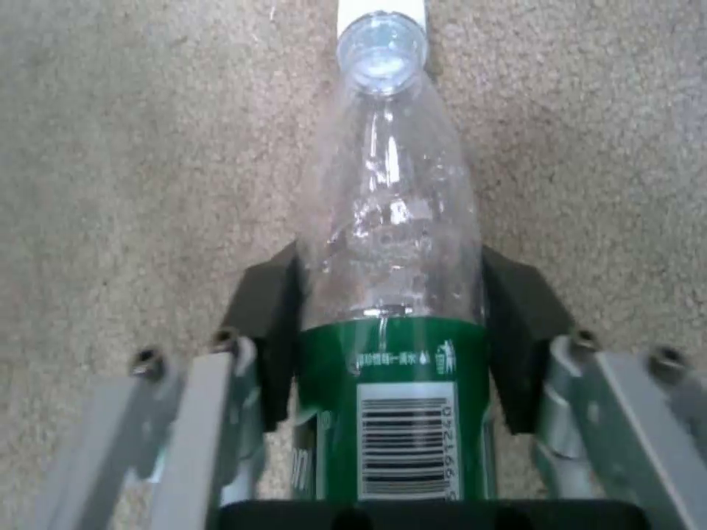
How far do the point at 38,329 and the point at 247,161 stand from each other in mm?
104

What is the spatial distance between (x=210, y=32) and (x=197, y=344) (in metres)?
0.105

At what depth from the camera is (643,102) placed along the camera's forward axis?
137 millimetres

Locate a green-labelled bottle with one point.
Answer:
(391, 294)

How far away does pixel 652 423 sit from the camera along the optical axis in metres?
0.062

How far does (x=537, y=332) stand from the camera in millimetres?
84

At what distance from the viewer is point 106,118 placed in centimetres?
16.1

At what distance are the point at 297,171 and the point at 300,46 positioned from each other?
42 mm

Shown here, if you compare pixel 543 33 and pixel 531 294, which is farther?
pixel 543 33

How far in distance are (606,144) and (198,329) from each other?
16.9 centimetres

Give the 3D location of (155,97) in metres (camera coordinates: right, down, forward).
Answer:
(-0.089, -0.056, 0.160)

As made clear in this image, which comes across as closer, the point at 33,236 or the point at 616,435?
the point at 616,435

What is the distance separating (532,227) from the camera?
0.135 m

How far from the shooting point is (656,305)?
0.421 ft

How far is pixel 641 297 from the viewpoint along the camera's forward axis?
12.9 centimetres

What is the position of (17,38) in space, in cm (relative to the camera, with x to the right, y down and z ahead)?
(-16.3, -8.2, 17.2)

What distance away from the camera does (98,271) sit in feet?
0.498

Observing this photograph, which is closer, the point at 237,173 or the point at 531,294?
the point at 531,294
